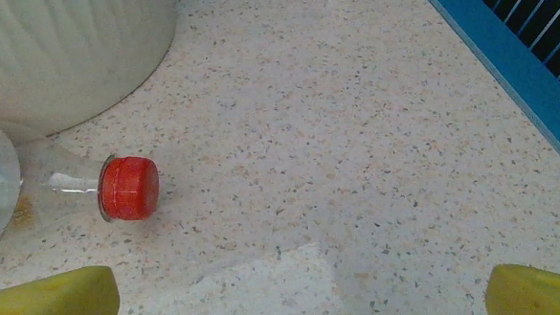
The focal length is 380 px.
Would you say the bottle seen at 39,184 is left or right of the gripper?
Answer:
Left, judging by the image.
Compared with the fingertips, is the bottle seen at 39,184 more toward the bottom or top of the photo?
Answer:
The bottle seen at 39,184 is closer to the top edge than the fingertips.
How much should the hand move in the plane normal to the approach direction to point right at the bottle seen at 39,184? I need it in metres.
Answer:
Go 0.127 metres to the left and 0.025 metres down.
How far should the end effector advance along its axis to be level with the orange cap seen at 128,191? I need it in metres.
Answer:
0.072 metres from the fingertips.
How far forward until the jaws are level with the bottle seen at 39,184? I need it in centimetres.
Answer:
About 8.6 centimetres.
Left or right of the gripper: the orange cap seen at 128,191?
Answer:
Left, as far as I can tell.
